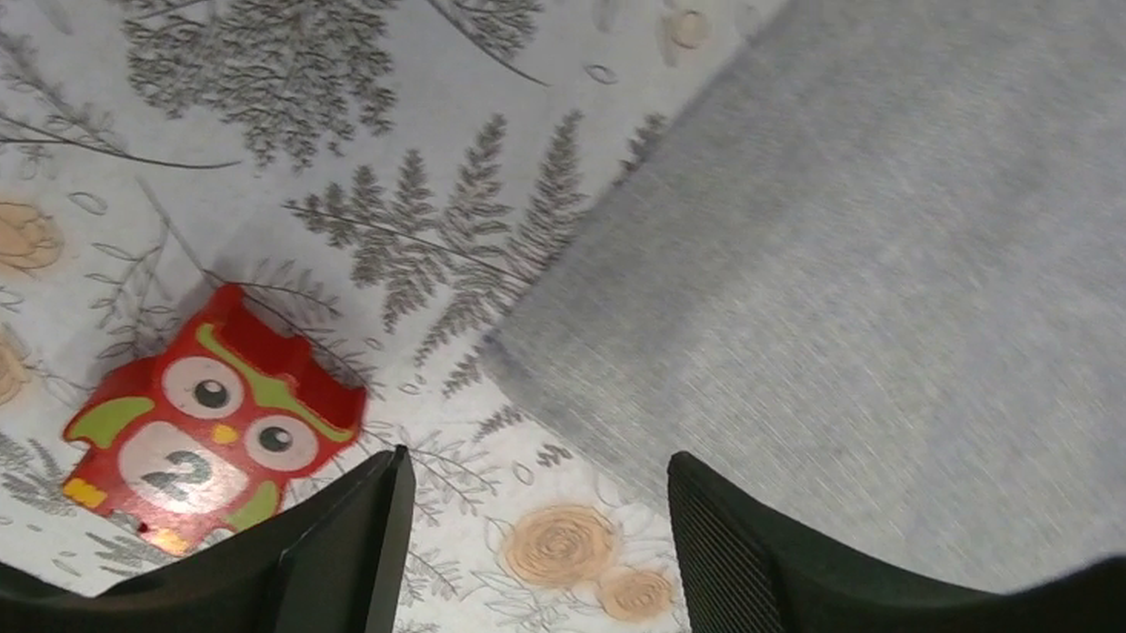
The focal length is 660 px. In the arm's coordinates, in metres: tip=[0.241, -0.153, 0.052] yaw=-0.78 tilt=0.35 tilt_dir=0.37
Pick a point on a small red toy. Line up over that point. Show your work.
Small red toy: pixel (223, 417)
Where the gripper would land: (515, 362)
Error right in the image ≈ -0.074 m
Error up in the image ≈ -0.001 m
Image right, in the arm's axes = (cos(yaw), sin(yaw)) = (cos(-0.78), sin(-0.78)) = (0.711, -0.703)
Image up, in the arm's axes = (-sin(yaw), cos(yaw)) = (0.703, 0.711)
Move = error right · image right + error up · image up = -0.074 · (0.711, -0.703) + (-0.001) · (0.703, 0.711) = (-0.053, 0.051) m
Target = tip + move = (0.241, -0.153) + (-0.053, 0.051) = (0.188, -0.102) m
Distance to move = √((-0.053)² + 0.051²) = 0.074 m
Lined up before the move (within 0.02 m)? 0.074 ≥ 0.02, so no
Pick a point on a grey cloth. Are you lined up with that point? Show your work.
Grey cloth: pixel (865, 301)
Where the gripper would land: (515, 362)
Error right in the image ≈ 0.101 m
Error up in the image ≈ 0.013 m
Image right, in the arm's axes = (cos(yaw), sin(yaw)) = (cos(-0.78), sin(-0.78)) = (0.711, -0.703)
Image up, in the arm's axes = (-sin(yaw), cos(yaw)) = (0.703, 0.711)
Move = error right · image right + error up · image up = 0.101 · (0.711, -0.703) + 0.013 · (0.703, 0.711) = (0.081, -0.062) m
Target = tip + move = (0.241, -0.153) + (0.081, -0.062) = (0.322, -0.215) m
Distance to move = √(0.081² + (-0.062)²) = 0.102 m
Lined up (within 0.02 m)? 0.102 ≥ 0.02, so no
